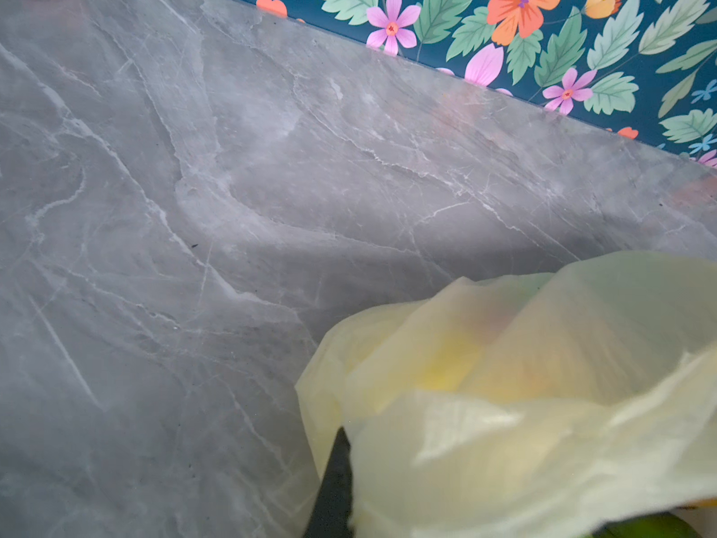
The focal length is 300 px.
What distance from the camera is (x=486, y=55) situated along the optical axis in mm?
362

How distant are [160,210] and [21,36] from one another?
16.5cm

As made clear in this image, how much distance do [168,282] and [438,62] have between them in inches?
14.68

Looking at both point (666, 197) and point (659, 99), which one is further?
point (659, 99)

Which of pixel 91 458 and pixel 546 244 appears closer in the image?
pixel 91 458

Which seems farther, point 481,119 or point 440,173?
point 481,119

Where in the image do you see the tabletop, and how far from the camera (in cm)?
(177, 233), 18.3 cm

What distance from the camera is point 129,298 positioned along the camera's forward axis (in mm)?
161

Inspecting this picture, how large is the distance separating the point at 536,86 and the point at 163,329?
474 millimetres

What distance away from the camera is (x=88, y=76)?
211mm

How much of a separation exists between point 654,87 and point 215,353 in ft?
1.869

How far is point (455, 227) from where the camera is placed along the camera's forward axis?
0.249 m

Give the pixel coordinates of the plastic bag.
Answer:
(549, 419)

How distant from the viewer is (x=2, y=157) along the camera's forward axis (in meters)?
0.173

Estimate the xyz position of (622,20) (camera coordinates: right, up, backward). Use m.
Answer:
(0.286, 0.251, -0.331)

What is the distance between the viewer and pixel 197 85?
0.773 ft

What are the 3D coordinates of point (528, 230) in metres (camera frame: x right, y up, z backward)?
(0.154, 0.033, -0.274)

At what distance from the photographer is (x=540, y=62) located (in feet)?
1.203

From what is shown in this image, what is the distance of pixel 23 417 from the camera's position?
0.427ft
